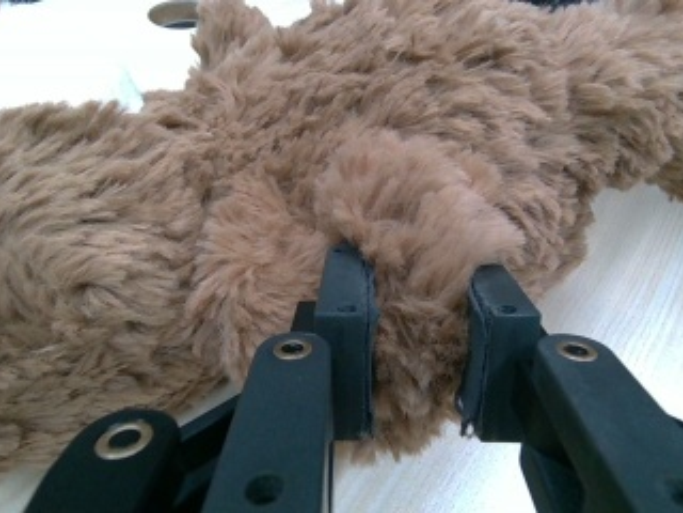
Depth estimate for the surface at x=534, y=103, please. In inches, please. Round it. 5 inches.
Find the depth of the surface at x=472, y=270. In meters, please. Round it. 0.09 meters.
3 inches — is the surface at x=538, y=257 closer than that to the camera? No.
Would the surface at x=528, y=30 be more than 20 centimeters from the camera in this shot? No.
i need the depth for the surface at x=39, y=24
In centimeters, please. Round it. 34 centimeters.
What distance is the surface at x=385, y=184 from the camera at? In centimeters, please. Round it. 10 centimeters.
